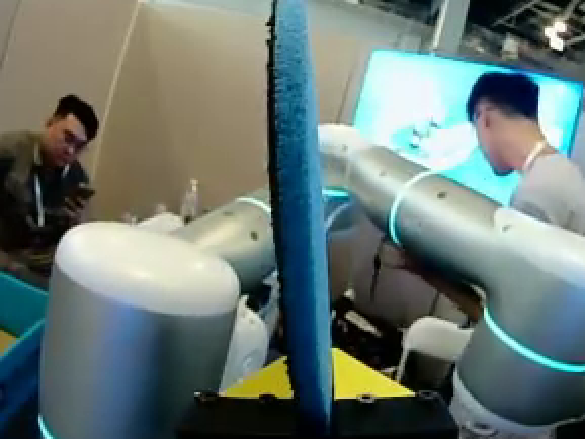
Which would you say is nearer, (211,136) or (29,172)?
(29,172)

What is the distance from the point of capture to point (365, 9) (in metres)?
6.85

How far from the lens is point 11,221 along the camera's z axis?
1.50 metres

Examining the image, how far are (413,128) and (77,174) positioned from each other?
1510mm

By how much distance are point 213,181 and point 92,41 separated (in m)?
1.18

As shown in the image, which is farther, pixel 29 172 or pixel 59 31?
pixel 59 31

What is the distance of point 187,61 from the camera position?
2.40 meters

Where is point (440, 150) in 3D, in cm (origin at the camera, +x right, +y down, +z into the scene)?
(63.7, -29.3, 175.5)

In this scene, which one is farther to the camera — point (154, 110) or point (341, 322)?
point (154, 110)

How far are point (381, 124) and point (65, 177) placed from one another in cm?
146.0

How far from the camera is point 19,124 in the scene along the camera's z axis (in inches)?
83.25

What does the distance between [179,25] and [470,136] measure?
1.83m

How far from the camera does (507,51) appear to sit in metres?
6.35

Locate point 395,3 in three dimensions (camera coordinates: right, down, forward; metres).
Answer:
(1.801, -3.829, 6.743)

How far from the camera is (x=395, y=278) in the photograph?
2.18 m

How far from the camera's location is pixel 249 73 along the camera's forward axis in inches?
92.00

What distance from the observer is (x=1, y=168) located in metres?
1.40
